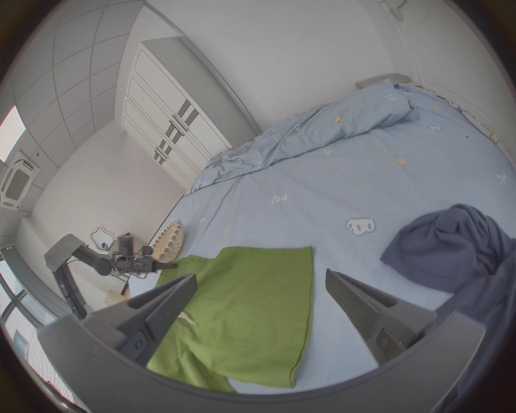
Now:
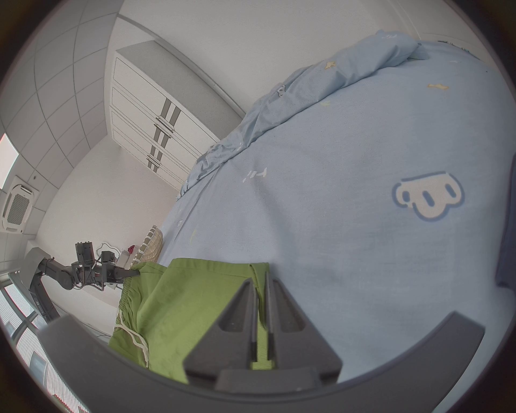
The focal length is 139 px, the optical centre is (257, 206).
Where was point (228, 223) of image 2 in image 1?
[261, 226]
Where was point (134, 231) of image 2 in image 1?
[130, 219]
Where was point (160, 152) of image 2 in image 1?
[169, 147]
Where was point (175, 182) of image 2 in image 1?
[179, 177]
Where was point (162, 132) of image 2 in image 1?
[176, 129]
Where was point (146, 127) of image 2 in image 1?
[160, 121]
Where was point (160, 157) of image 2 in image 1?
[169, 152]
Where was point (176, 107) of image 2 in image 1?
[194, 109]
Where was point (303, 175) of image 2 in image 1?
[308, 207]
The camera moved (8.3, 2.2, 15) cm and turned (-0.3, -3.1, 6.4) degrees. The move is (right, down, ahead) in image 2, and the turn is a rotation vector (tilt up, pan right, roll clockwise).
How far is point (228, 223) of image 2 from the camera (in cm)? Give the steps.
In image 1: (261, 226)
Lens distortion: small
Corrected for the turn = (261, 226) rotated by (0.3, 3.1, -6.4) degrees = (271, 224)
Parallax in x = 271 - 228 = 43 px
Pixels from centre = 271 - 257 = 14 px
Depth = (focal length × move right - pixels from centre × move ahead) / parallax = (139 × 8.3 - 14 × 15) / 43 = (1153.7 - 210) / 43 = 943.7 / 43 = 21.9 cm
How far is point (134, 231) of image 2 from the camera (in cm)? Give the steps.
In image 1: (130, 219)
Lens distortion: too large to triangulate
Estimated depth ≈ 229.7 cm
